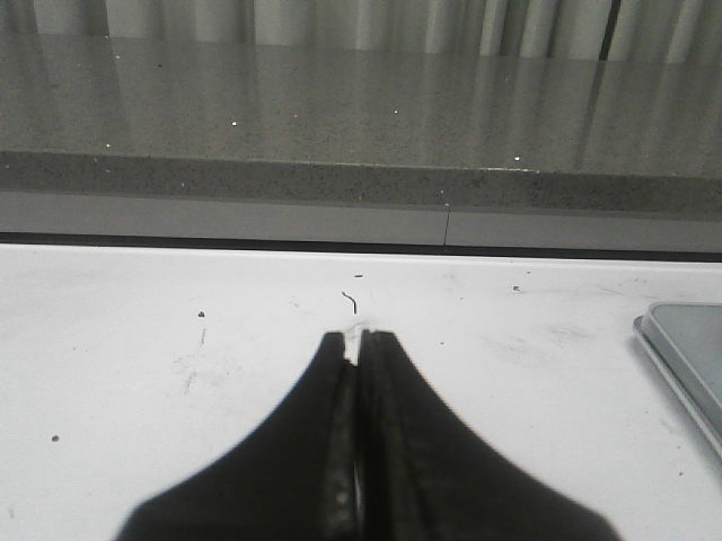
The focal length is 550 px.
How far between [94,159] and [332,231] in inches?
8.98

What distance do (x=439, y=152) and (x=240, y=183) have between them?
19.6 cm

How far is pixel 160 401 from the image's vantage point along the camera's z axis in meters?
0.37

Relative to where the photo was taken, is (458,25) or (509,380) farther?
(458,25)

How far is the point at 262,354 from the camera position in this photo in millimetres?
412

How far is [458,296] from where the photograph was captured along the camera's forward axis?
494mm

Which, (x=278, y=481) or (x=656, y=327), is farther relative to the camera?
(x=656, y=327)

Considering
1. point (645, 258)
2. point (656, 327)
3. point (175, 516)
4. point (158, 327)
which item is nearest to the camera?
point (175, 516)

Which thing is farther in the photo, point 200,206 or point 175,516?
point 200,206

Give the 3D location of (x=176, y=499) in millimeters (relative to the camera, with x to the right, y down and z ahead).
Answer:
(-20, 28, 61)

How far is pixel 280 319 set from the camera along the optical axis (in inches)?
17.79

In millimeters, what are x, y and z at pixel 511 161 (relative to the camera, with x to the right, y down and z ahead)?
(145, -81, 535)

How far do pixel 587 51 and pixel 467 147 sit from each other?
0.67 meters

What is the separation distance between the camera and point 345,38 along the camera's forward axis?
1087mm

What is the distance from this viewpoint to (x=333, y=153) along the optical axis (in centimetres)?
53.4

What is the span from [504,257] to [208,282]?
0.29 m

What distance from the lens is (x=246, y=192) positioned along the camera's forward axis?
0.53m

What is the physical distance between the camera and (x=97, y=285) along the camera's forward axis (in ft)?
1.59

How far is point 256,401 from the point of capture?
370 mm

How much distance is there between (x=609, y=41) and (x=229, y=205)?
35.18 inches

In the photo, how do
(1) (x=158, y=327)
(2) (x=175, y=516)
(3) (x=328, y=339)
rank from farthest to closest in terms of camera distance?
(1) (x=158, y=327) > (3) (x=328, y=339) > (2) (x=175, y=516)

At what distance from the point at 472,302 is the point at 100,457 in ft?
1.00

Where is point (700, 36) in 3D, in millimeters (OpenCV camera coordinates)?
(662, -409, 1090)
